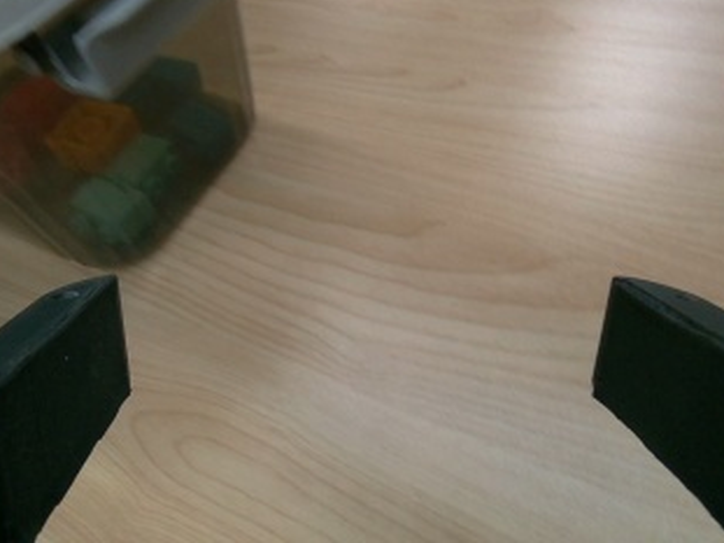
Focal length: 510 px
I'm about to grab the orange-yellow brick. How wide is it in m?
0.030 m.
